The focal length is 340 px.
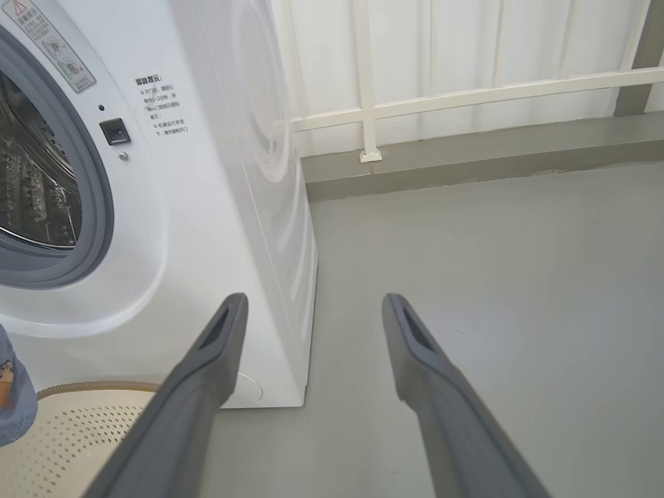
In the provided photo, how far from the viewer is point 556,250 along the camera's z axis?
29.72 inches

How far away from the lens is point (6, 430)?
24.5 centimetres

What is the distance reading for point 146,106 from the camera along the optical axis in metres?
0.260

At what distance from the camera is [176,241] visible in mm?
337

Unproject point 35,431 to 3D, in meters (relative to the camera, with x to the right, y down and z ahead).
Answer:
(-0.431, 0.268, 0.453)

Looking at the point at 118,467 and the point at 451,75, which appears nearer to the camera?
the point at 118,467

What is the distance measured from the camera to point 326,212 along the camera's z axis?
41.05 inches

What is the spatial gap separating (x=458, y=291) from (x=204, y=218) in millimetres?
541

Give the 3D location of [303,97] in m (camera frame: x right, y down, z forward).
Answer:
(-0.090, -0.472, 1.061)

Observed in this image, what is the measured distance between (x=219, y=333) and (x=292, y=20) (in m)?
1.086

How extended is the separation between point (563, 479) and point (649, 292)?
403 millimetres

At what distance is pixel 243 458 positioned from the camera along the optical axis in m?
0.482

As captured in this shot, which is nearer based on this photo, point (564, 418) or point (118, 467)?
point (118, 467)

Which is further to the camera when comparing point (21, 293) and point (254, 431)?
point (254, 431)

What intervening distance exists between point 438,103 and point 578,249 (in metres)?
0.564

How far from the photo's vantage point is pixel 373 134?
109.3cm

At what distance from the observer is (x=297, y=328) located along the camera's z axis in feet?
1.699

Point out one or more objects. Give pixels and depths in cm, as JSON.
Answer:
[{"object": "railing", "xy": [487, 94], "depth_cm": 103.2}]
